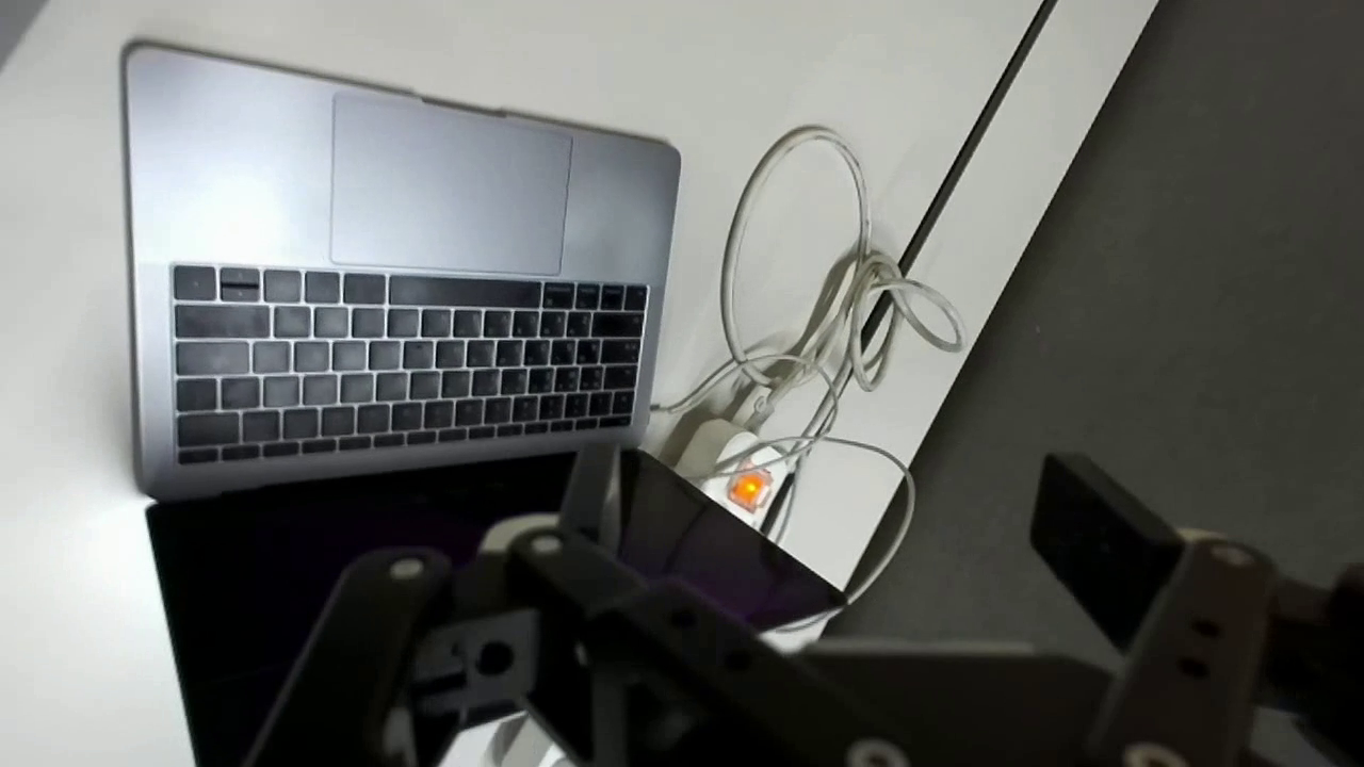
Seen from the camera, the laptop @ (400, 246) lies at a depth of 43.1 cm.
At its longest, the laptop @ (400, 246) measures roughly 30.4 cm.
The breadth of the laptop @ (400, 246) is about 21.3 cm.
